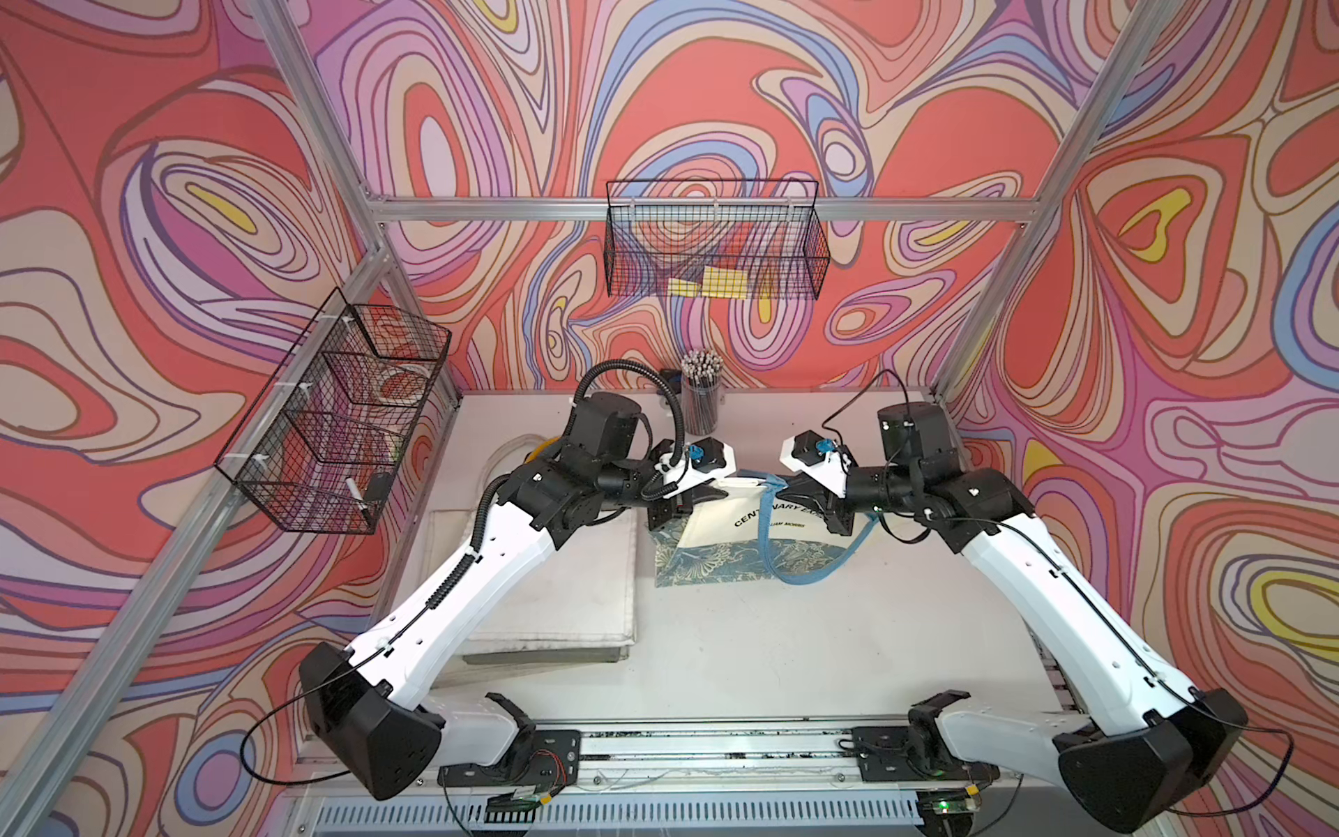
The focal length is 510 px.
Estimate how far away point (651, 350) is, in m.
1.187
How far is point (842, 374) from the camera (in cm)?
125.0
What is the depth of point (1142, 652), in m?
0.415
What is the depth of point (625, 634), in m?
0.800
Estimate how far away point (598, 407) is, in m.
0.526
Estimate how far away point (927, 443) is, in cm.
54.6
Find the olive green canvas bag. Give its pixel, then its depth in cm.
(517, 655), 80.7 cm
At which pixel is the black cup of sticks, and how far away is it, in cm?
(703, 370), 101.7 cm
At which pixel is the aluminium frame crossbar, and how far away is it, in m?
(432, 206), 0.910 m
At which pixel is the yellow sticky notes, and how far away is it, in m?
(716, 282), 0.933 m
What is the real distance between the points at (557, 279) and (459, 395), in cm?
41.3
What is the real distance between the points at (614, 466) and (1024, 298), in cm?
90.5
